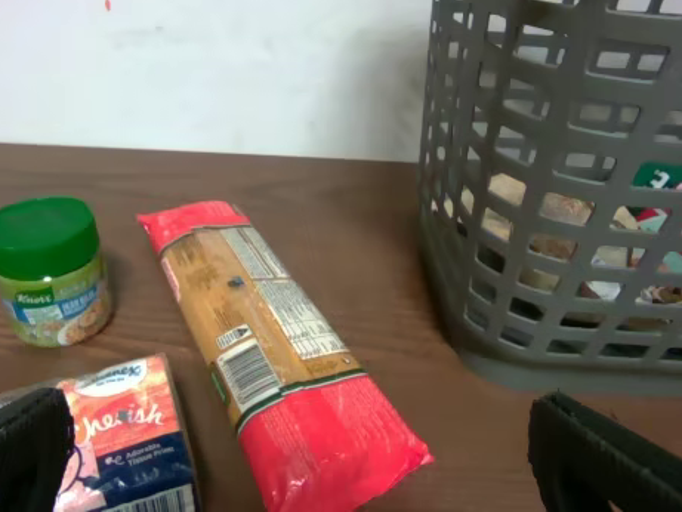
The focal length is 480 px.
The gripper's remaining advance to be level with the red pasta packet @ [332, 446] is 10.0 centimeters.
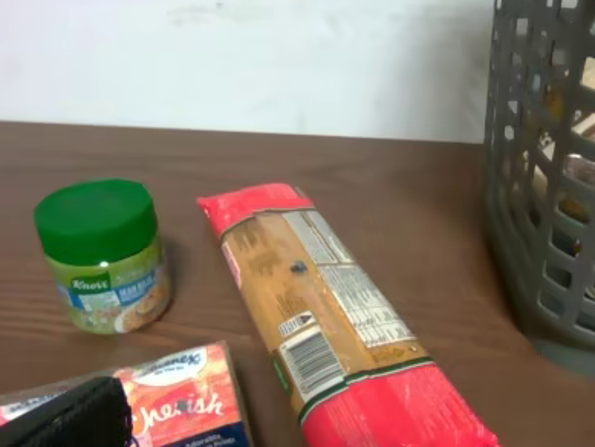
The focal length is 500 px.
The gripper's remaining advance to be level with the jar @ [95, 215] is 19.4 centimeters.
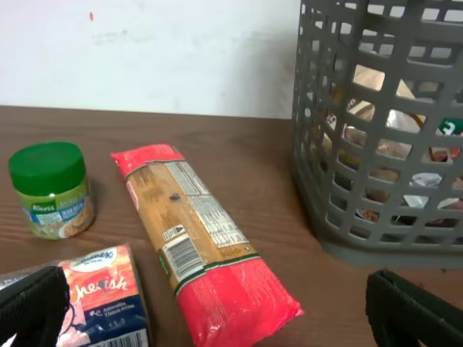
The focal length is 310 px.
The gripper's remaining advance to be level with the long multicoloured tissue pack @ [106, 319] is 6.8 centimeters.
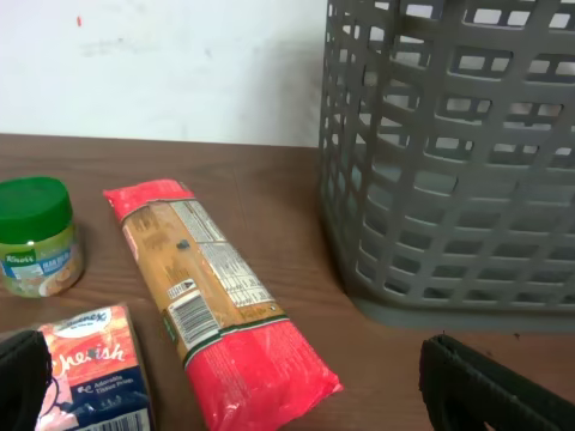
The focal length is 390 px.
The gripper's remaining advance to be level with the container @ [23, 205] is 19.4 centimeters.
